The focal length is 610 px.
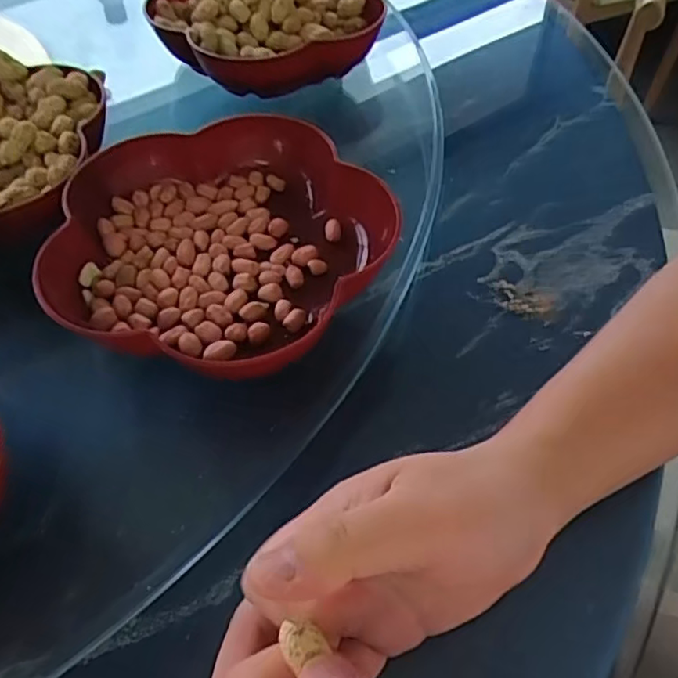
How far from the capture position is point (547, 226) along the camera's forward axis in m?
0.429

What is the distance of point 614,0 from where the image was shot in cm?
133.5

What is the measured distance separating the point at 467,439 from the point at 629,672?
12.6 centimetres

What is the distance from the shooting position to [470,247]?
415mm

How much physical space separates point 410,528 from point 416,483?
0.020 meters

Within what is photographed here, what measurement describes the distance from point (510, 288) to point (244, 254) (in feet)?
0.553

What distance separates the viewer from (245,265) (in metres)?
0.338

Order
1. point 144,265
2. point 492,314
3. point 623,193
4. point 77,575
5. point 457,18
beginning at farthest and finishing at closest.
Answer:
point 457,18 → point 623,193 → point 492,314 → point 144,265 → point 77,575

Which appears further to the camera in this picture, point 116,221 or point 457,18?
point 457,18

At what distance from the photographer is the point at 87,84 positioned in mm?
401

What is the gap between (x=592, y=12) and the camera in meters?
1.368

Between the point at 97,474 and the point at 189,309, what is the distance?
99mm

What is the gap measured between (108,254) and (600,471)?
0.277m

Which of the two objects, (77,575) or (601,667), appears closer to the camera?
(77,575)

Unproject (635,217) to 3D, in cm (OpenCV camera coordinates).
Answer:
(20.9, -8.6, 43.3)

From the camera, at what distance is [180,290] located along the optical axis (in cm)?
32.9

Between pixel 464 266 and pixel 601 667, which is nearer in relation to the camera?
pixel 464 266

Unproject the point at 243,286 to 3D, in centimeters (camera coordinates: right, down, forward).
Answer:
(-5.1, -2.8, 33.0)

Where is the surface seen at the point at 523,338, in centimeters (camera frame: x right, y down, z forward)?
(11.1, 0.0, 36.8)

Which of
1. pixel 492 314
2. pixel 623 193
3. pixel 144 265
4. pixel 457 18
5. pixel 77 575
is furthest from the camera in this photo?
pixel 457 18

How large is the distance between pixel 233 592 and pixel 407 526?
0.396 feet

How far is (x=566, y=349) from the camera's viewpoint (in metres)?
0.362

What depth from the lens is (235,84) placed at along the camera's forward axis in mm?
452
